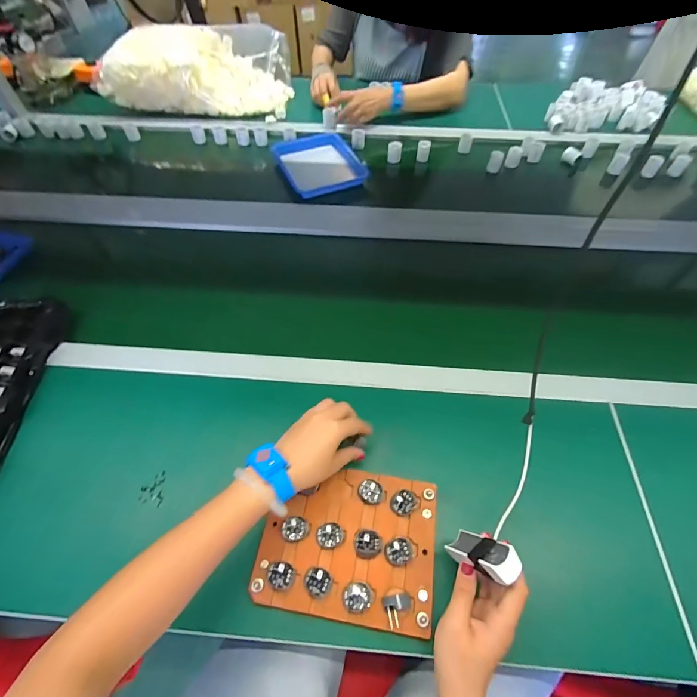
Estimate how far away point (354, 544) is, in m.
0.403
